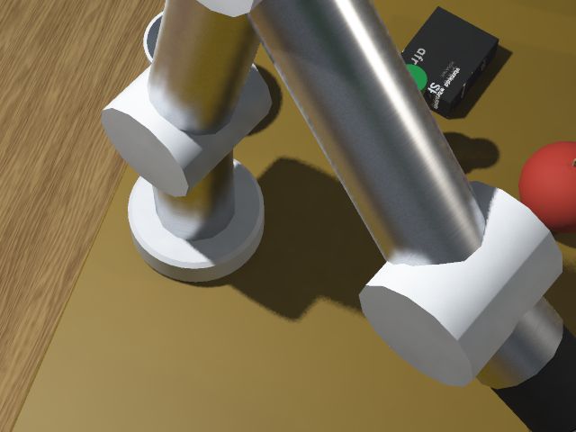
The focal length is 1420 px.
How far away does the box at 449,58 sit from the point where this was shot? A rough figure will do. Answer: The box at 449,58 appears at a camera distance of 4 feet.
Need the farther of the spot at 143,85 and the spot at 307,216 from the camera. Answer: Between the spot at 143,85 and the spot at 307,216, the greater distance from the camera belongs to the spot at 307,216.
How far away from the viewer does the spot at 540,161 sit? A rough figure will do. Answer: The spot at 540,161 appears at a camera distance of 4 feet.
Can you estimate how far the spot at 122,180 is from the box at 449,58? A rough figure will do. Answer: The distance separating the box at 449,58 and the spot at 122,180 is roughly 1 foot.
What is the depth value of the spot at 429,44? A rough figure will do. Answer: The spot at 429,44 lies at roughly 4 feet from the camera.
